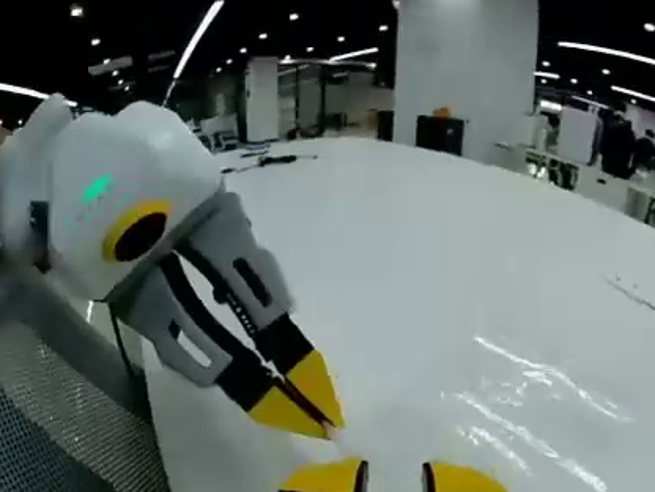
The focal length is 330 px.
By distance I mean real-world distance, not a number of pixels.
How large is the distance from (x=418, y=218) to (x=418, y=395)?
0.404 metres

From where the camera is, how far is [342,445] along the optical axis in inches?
7.53

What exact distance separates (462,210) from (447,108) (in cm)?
199.3

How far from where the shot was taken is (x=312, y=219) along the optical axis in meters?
0.582

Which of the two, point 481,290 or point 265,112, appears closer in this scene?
point 481,290

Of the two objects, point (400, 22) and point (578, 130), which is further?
point (400, 22)

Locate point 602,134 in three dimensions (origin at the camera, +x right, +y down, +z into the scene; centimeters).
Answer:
(167.2, -81.2, 150.5)

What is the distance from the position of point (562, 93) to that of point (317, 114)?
3.878 metres

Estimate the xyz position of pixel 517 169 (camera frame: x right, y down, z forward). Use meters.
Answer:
(1.357, -0.616, 2.129)

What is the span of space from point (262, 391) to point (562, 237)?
0.608m

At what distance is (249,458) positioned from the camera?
0.184m

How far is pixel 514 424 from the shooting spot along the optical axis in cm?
18.7

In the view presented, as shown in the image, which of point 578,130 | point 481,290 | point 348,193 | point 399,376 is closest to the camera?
point 399,376

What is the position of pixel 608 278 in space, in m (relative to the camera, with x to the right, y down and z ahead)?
(0.427, 0.033, 0.377)

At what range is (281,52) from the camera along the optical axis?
5005mm

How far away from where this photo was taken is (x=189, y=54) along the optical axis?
14.466ft

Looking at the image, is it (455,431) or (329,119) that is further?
(329,119)

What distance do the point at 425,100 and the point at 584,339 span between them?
8.193ft

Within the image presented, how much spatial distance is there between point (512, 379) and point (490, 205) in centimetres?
53.5

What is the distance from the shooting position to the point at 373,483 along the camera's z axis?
163 mm

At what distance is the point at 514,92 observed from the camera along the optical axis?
2.088 metres

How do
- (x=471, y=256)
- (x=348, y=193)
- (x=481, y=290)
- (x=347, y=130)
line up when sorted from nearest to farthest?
(x=481, y=290), (x=471, y=256), (x=348, y=193), (x=347, y=130)

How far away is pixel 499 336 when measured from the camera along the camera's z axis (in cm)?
28.0
